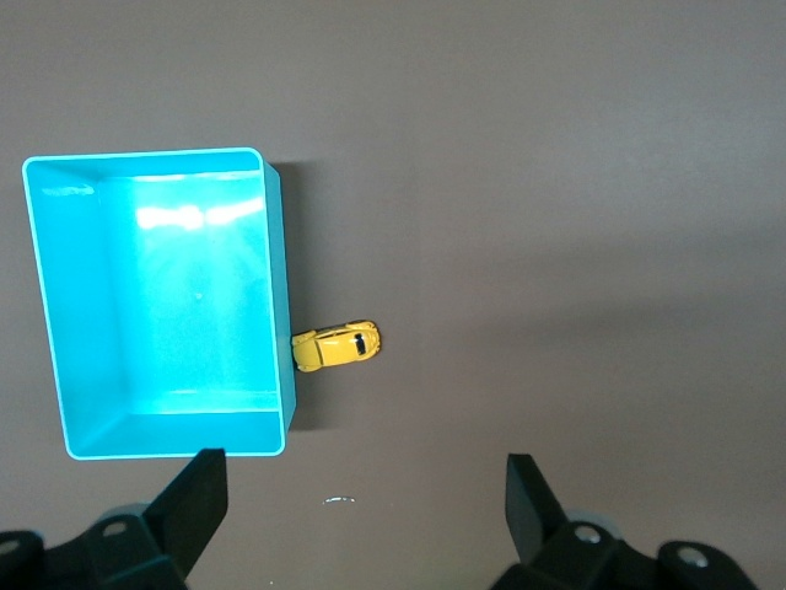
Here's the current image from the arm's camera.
The actual length of the car at (335, 348) is close to 10.7 cm.
A gripper closing on the car at (335, 348) needs an opening of about 4.6 cm.
A string stretched from the bin at (159, 300) to the car at (335, 348) would measure 23.1 cm.
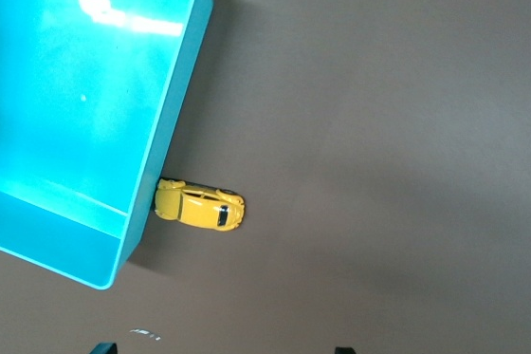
The actual length of the yellow beetle car at (199, 206) is close to 10.7 cm.
A gripper closing on the yellow beetle car at (199, 206) needs an opening of about 4.8 cm.
A string stretched from the yellow beetle car at (199, 206) to the small pale fleck at (144, 332) would measure 22.3 cm.
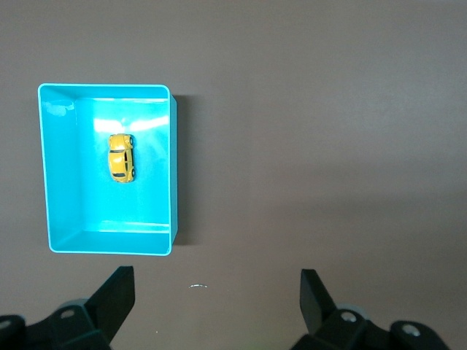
A string stretched from the car at (122, 157) to the bin at (173, 168) would measure 11.3 cm.
